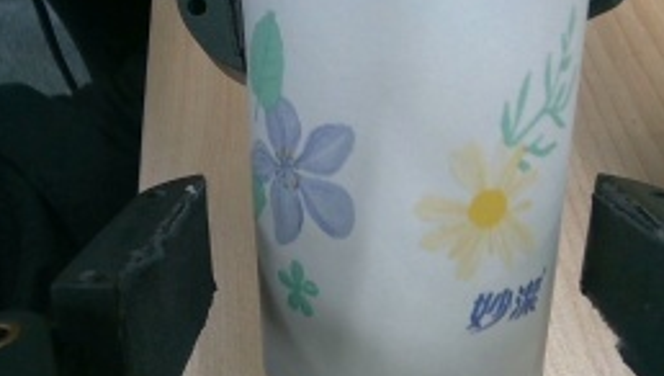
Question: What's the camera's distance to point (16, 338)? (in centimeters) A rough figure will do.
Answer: The camera is 7 cm from point (16, 338).

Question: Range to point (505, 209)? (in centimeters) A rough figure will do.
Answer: The camera is 9 cm from point (505, 209).

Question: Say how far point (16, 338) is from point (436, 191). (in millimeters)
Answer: Close to 57 mm.

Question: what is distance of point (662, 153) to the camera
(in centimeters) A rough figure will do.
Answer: 22 cm or so.

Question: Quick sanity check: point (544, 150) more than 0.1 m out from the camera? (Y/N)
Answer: N.

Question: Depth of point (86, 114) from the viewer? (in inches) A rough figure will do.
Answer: The camera is 13 in from point (86, 114).

